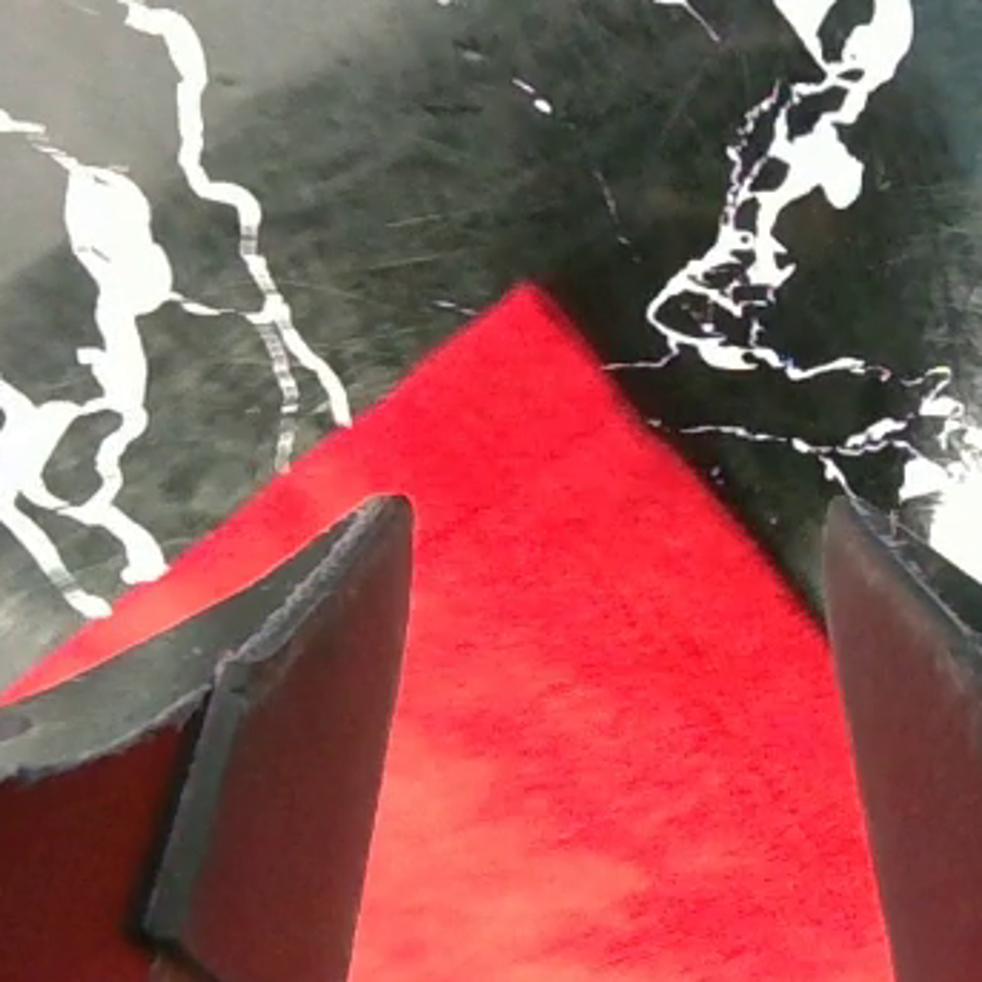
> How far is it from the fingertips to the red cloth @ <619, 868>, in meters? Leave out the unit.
0.063
